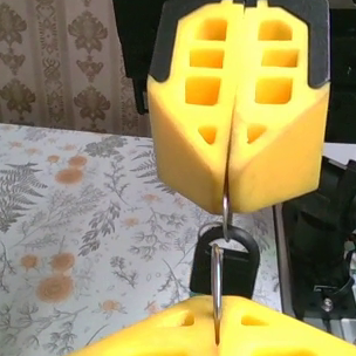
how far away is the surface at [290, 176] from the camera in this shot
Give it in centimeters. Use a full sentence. From the viewpoint of this photo, the surface at [290, 176] is 12.1 cm away.
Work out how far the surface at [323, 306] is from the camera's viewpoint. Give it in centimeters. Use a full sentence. The range from the camera to the surface at [323, 306] is 51.1 cm.
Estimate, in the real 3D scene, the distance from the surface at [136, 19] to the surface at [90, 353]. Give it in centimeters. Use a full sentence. From the surface at [136, 19] to the surface at [90, 353] it is 12.9 cm.
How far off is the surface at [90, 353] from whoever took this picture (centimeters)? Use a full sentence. The distance between the lens and the surface at [90, 353] is 7.2 cm.
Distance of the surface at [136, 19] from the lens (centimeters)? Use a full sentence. The distance between the lens and the surface at [136, 19] is 16.8 cm.
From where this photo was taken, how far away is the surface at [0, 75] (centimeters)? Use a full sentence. From the viewpoint of this photo, the surface at [0, 75] is 84.3 cm away.
